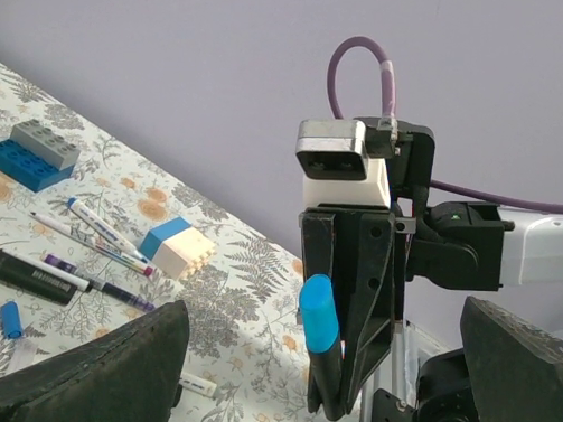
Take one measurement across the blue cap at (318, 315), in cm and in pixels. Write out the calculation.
True span ≈ 4.0 cm
Endpoints: (312, 276), (325, 350)
Span in pixels = √((325 − 312)² + (350 − 276)²) = 75 px
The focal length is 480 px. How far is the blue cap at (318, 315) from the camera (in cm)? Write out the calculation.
Depth = focal length × true span ÷ span in pixels = 480 × 4.0 ÷ 75 = 25.6 cm
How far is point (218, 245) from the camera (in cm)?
65.8
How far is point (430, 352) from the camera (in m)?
0.780
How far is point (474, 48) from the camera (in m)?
0.637
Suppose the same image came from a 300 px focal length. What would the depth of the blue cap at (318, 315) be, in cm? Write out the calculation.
Depth = focal length × true span ÷ span in pixels = 300 × 4.0 ÷ 75 = 16.0 cm
